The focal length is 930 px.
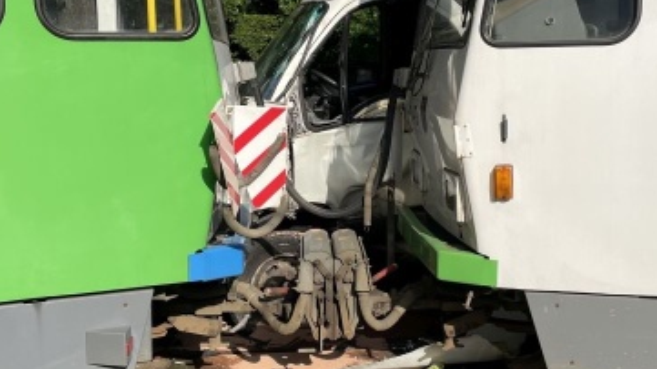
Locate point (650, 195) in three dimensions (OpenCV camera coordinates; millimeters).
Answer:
(1483, 50, 4257)

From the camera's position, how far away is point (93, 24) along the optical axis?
4.40 meters

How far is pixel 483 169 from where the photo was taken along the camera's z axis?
4.55 m

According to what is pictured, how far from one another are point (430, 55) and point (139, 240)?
213cm

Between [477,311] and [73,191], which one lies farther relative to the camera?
[477,311]

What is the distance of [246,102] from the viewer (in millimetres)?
5844

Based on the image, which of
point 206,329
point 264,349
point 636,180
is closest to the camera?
point 636,180

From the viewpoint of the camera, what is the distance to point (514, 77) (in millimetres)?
4439

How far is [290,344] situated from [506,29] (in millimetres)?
2609

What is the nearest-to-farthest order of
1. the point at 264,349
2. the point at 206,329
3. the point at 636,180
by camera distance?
the point at 636,180 → the point at 206,329 → the point at 264,349

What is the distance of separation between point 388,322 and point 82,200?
198 centimetres

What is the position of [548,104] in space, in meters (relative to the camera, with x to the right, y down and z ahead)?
(1.04, -0.38, 4.36)

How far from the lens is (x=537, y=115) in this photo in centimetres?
438

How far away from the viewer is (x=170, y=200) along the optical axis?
14.9 feet

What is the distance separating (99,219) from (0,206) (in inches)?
17.3

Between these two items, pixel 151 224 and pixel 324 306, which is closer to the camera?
pixel 151 224

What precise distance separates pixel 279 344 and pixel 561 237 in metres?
2.19

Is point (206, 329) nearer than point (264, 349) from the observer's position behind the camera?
Yes

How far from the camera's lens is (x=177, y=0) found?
4.61 m

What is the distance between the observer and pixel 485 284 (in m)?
4.56

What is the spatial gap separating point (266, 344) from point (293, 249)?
0.63 m

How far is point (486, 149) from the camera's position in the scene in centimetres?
454

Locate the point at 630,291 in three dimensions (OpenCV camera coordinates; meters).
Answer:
(1.41, 0.50, 4.34)
